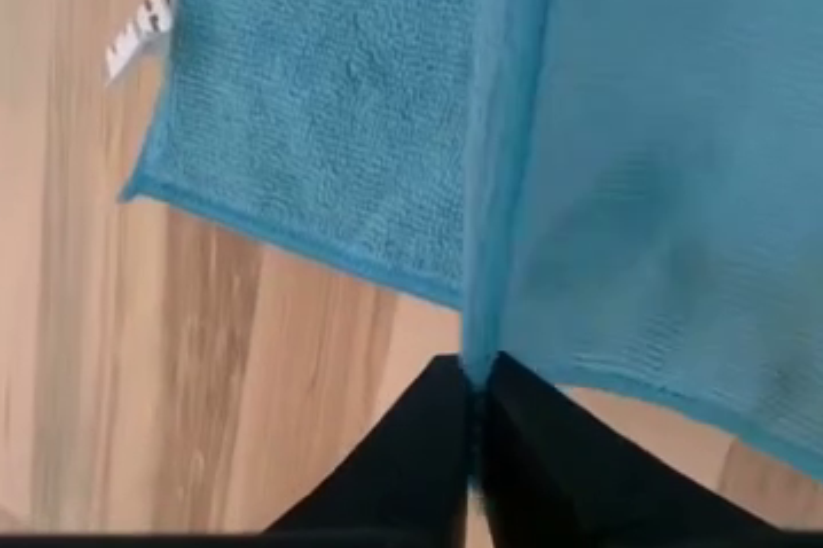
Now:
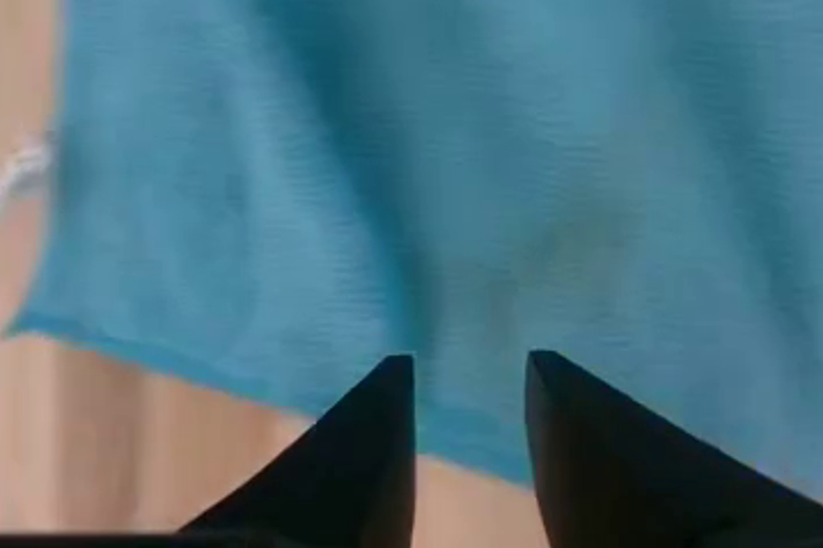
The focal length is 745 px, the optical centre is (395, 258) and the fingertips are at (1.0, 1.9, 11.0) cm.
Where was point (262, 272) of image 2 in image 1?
[398, 156]
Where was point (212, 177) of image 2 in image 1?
[347, 53]
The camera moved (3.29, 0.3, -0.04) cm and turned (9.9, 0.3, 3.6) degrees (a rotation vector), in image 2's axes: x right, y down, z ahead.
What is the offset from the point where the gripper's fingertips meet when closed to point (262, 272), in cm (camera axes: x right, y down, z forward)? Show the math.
Match in image 1: (398, 156)
Lens distortion: small
Without the rotation = (398, 156) rotated by (-9.9, -0.3, -3.6) degrees = (392, 285)
Parallax in x = 392 − 262 = 130 px
Pixels from centre = 392 − 395 = -3 px
Depth = (focal length × move right − pixels from centre × move ahead) / parallax = (745 × 3.29 − (-3) × (-0.04)) / 130 = (2451.05 − 0.12) / 130 = 2450.93 / 130 = 18.9 cm
Right of the camera = (x − centre x) × depth / focal length = (262 − 395) × 18.9 / 745 = -3.4 cm
Down from the camera = (y − centre y) × depth / focal length = (272 − 258) × 18.9 / 745 = 0.4 cm
Offset = (right, down, depth) − fingertips = (-3.4, 0.4, 18.9) − (1.0, 1.9, 11.0) = (-4.4, -1.5, 7.9) cm
If I closed now, would that point be between the fingertips? no
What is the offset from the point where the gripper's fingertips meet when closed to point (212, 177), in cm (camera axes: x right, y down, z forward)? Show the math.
Match in image 1: (347, 53)
Lens distortion: small
Without the rotation = (347, 53) rotated by (-9.9, -0.3, -3.6) degrees = (336, 190)
Parallax in x = 336 − 212 = 124 px
Pixels from centre = 336 − 395 = -59 px
Depth = (focal length × move right − pixels from centre × move ahead) / parallax = (745 × 3.29 − (-59) × (-0.04)) / 124 = (2451.05 − 2.36) / 124 = 2448.69 / 124 = 19.7 cm
Right of the camera = (x − centre x) × depth / focal length = (212 − 395) × 19.7 / 745 = -4.8 cm
Down from the camera = (y − centre y) × depth / focal length = (177 − 258) × 19.7 / 745 = -2.1 cm
Offset = (right, down, depth) − fingertips = (-4.8, -2.1, 19.7) − (1.0, 1.9, 11.0) = (-5.8, -4.0, 8.7) cm
If I closed now, would that point be between the fingertips? no
